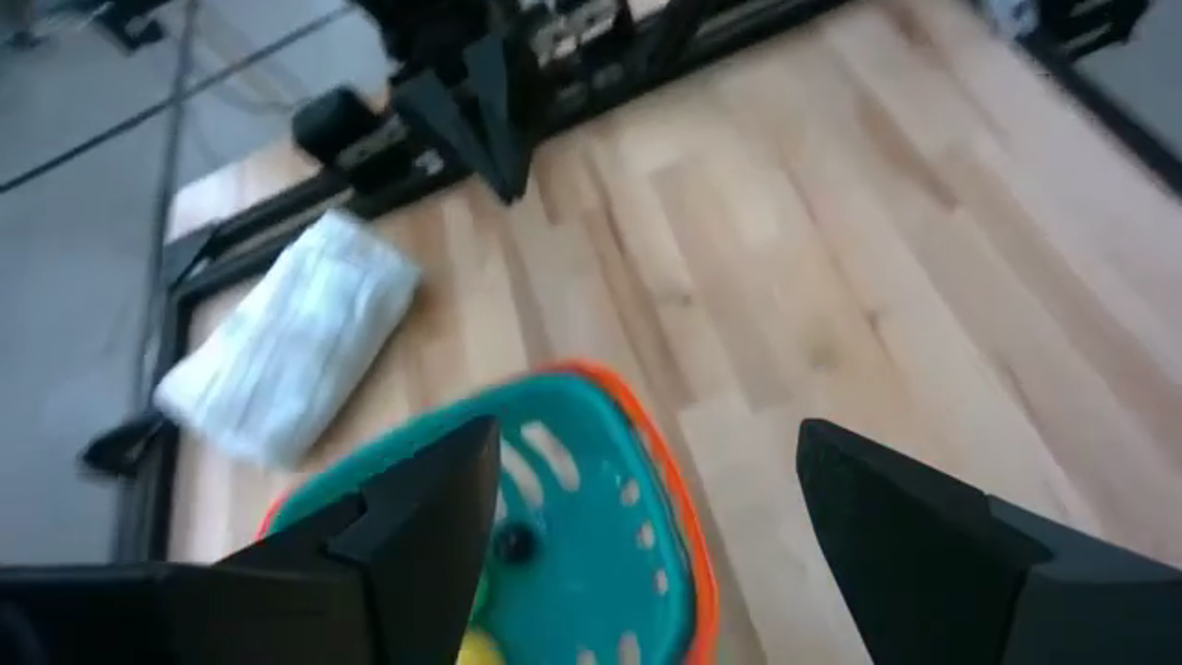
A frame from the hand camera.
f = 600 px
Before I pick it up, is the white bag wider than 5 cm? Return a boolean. True
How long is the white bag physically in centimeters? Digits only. 19.5
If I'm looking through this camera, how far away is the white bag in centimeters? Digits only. 44.4
